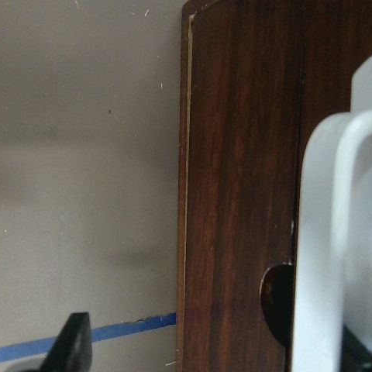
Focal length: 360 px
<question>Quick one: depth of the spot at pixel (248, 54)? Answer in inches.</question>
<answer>I'd estimate 7.5 in.</answer>
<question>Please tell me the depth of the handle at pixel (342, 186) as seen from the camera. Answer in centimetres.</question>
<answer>It's about 10.3 cm away.</answer>
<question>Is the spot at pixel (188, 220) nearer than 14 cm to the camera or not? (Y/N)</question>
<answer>N</answer>
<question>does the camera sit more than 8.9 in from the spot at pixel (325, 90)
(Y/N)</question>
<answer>N</answer>
